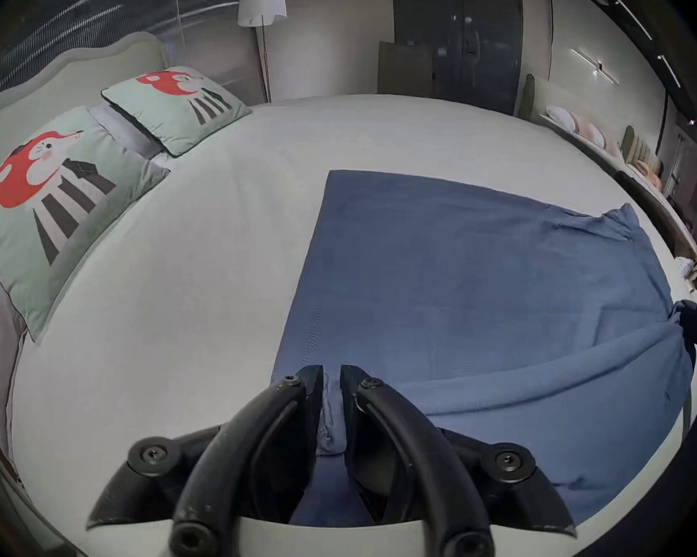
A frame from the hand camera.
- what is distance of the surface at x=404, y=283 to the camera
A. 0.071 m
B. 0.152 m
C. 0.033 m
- B
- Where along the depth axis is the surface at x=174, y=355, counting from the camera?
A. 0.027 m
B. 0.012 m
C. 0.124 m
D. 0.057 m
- C
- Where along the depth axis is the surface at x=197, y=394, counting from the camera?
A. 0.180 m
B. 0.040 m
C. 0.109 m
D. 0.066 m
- C
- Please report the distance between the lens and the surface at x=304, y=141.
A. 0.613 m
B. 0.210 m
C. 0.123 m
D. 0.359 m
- D
